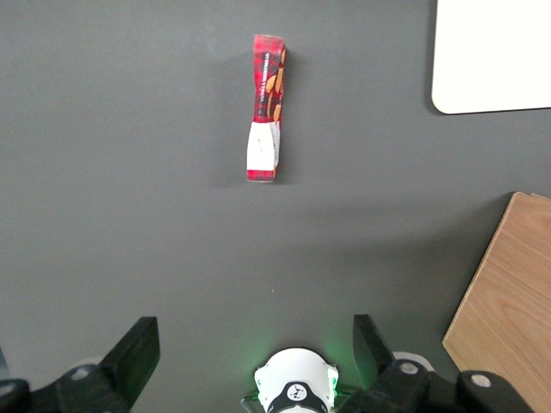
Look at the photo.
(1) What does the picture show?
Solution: A slim red plaid packet with a white patch lies on a grey surface, with a robot gripper at the bottom edge.
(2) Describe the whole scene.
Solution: A grey surface holds a narrow red plaid packet near the top middle. Part of a white rounded-corner object is at the top right, and a wooden board or panel shows at the right edge. Black gripper parts and a white device with a green glow are along the bottom.
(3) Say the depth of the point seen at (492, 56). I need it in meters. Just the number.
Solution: 0.556
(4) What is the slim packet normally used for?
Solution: Holding a snack or drink mix
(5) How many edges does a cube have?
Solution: Twelve edges
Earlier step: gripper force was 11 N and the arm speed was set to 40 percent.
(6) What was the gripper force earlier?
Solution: The gripper force was 11 N.
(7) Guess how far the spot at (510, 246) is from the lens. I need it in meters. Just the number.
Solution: 0.613
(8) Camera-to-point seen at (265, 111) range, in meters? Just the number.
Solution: 0.536
